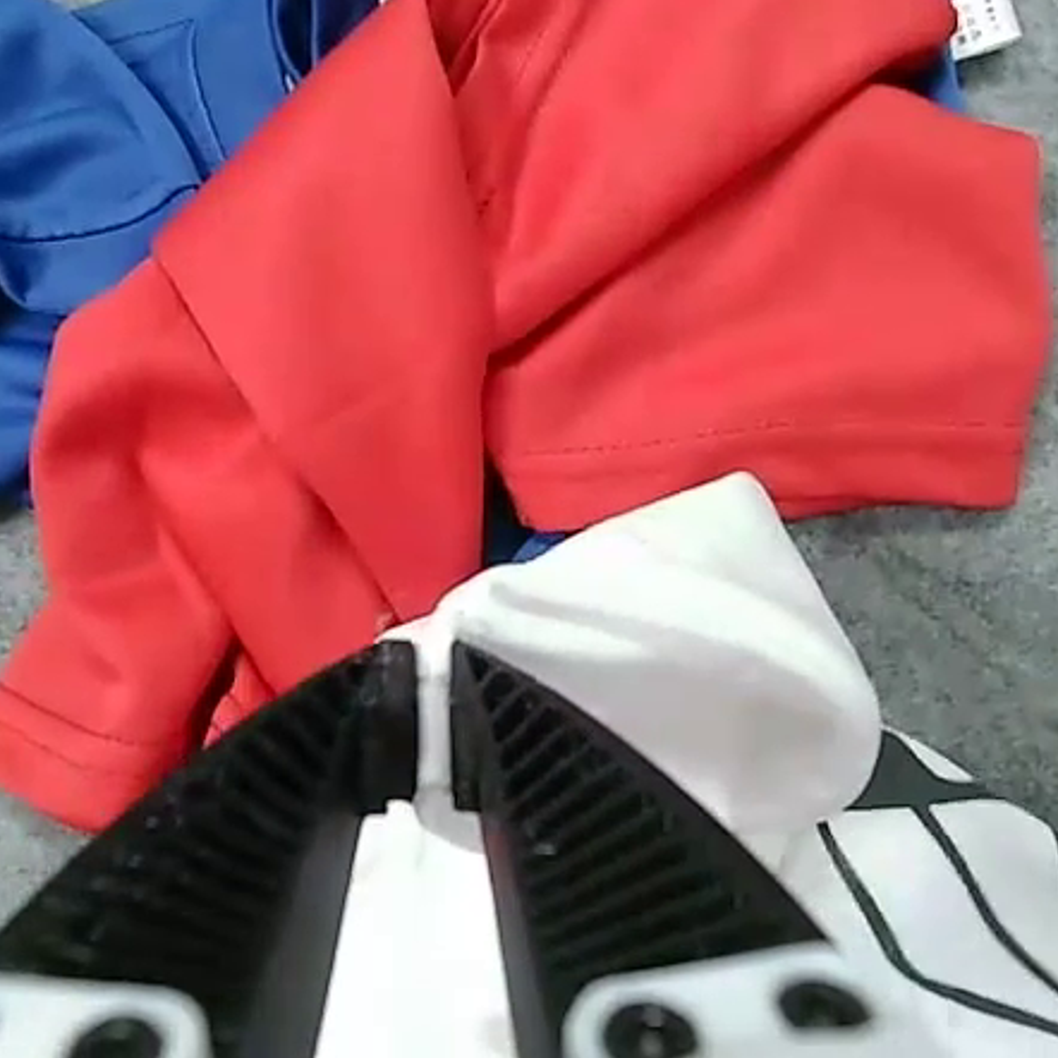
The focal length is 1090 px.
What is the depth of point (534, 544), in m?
0.217
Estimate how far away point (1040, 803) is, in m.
0.216
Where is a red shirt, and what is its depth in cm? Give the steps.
Position in the image: (613, 226)
Edge pixels: (31, 460), (980, 122)
Apparent size = sqrt((980 - 31)^2 + (460 - 122)^2) = 1007 px
Actual size: about 19.3 cm
Depth = focal length * actual size / apparent size = 1090 * 19.3 / 1007 = 20.9 cm
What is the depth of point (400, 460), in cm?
19.7
